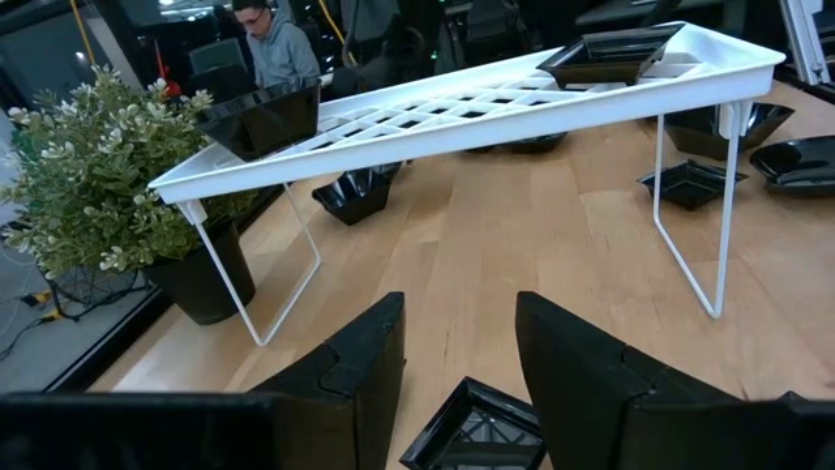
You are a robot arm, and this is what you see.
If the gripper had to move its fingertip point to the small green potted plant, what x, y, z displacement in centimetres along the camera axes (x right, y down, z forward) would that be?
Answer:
(-22.5, -8.5, 17.2)
